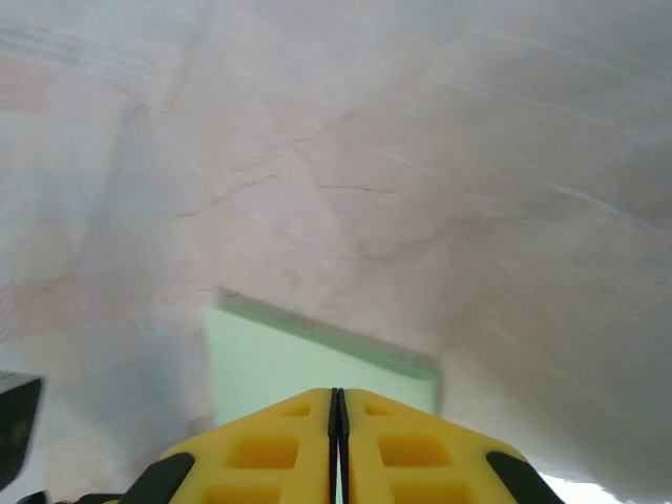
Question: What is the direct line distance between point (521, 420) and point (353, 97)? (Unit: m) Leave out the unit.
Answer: 0.092

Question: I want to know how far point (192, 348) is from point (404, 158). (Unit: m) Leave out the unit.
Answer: 0.127

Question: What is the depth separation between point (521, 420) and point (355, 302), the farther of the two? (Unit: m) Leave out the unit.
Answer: 0.026

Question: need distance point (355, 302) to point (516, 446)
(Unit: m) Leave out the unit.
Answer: 0.054

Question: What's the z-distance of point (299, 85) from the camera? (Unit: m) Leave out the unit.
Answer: 0.124

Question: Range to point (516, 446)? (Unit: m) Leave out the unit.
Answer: 0.096

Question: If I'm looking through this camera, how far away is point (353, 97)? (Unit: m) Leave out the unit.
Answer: 0.113

